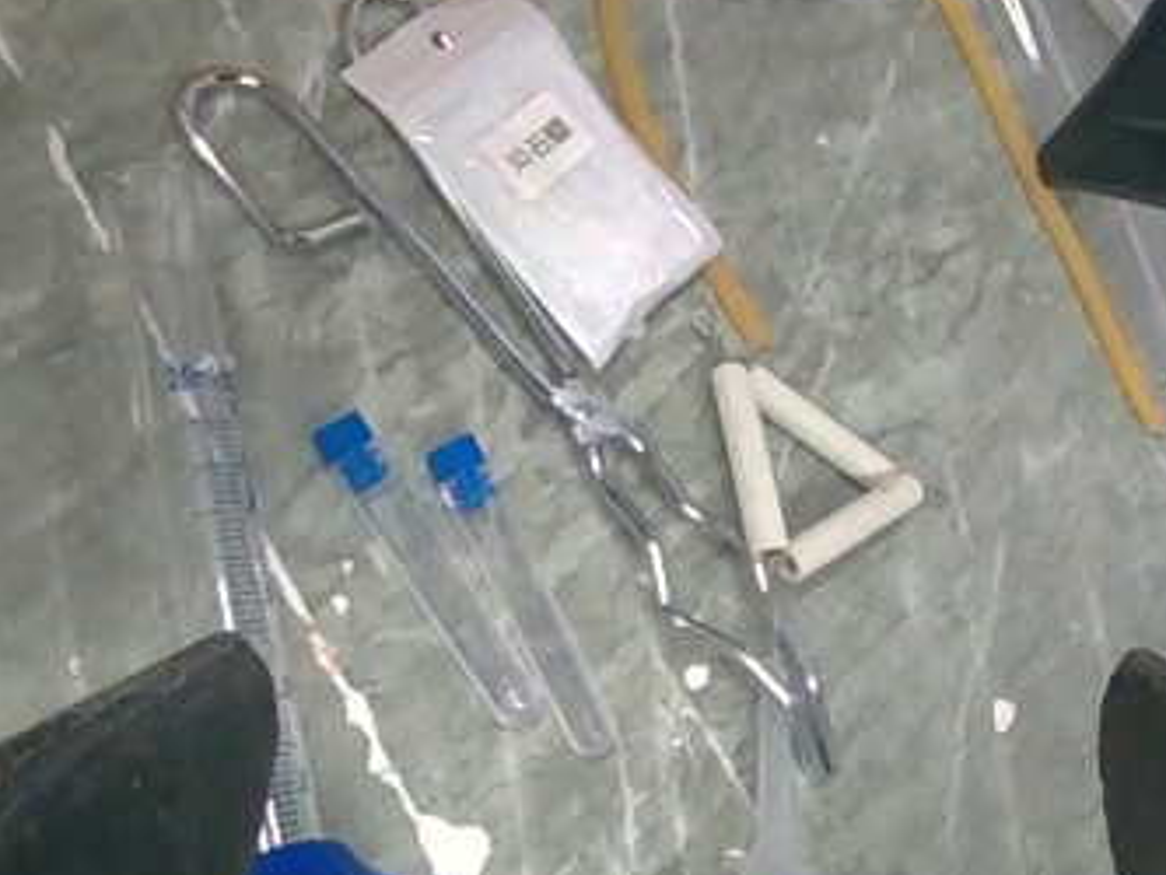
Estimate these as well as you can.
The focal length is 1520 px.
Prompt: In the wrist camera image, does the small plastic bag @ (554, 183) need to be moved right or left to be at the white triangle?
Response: right

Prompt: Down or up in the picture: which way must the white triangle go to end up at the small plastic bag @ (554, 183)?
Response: up

